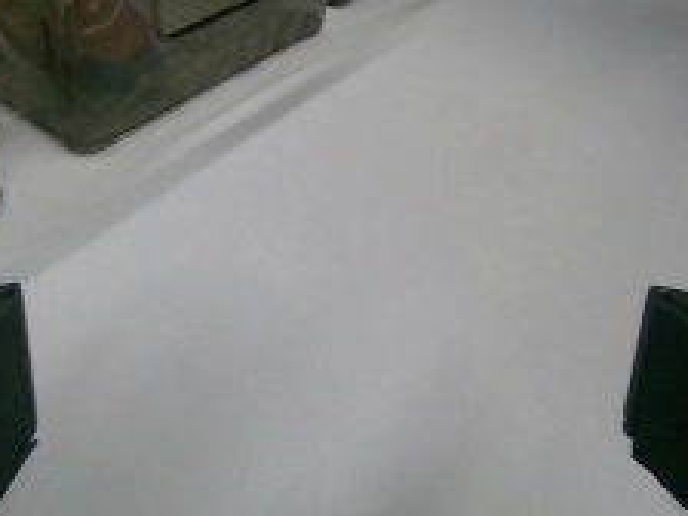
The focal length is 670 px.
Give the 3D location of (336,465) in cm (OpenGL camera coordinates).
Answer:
(-0.2, -5.1, -16.4)

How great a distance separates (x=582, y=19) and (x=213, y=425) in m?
0.321

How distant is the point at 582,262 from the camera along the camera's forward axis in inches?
9.31

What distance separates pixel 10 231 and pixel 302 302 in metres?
0.092

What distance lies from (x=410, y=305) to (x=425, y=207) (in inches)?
1.92

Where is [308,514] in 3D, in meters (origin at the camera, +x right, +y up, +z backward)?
(-0.009, -0.060, -0.153)

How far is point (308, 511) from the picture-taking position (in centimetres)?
15.4

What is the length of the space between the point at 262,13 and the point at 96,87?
0.086 m

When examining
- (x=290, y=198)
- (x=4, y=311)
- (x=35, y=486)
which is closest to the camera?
(x=4, y=311)

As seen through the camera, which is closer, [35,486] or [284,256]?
[35,486]

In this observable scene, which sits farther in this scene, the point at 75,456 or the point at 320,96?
the point at 320,96

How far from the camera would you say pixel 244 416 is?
168 millimetres

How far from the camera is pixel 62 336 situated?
17.3 cm

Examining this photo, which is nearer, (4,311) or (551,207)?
(4,311)

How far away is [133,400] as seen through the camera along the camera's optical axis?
0.540ft

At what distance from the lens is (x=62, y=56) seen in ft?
0.663

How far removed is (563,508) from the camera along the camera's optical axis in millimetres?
168

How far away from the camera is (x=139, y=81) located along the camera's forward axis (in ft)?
0.746

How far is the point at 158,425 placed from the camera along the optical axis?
161 millimetres

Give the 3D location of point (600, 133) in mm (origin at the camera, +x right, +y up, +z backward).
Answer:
(109, 53, -300)

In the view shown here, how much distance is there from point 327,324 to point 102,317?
0.210ft

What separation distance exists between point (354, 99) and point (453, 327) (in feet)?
0.401

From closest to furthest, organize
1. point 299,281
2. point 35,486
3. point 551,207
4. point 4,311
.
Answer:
point 4,311, point 35,486, point 299,281, point 551,207
